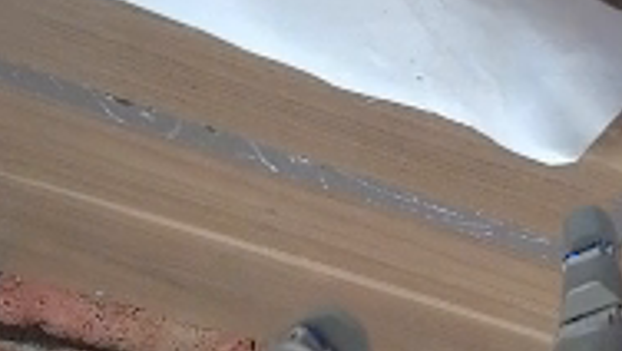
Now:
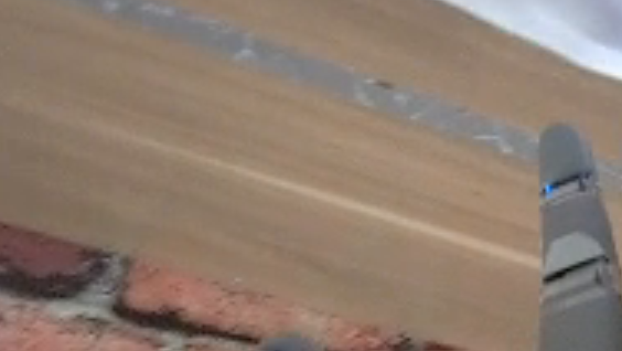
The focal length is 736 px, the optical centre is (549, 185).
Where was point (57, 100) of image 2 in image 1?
out of view
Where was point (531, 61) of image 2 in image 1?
[247, 79]
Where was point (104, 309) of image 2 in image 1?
out of view
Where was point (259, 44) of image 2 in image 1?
out of view
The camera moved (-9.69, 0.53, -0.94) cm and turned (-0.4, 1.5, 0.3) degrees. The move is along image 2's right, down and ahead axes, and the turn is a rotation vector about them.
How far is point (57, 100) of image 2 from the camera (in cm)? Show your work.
Match in image 1: out of view, so can't triangulate
Depth by eye ~ 31.0 cm
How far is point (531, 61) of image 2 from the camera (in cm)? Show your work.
Match in image 1: (247, 79)
Lens distortion: small, but non-square pixels can throw off triangulation
Depth by eye ~ 24.2 cm
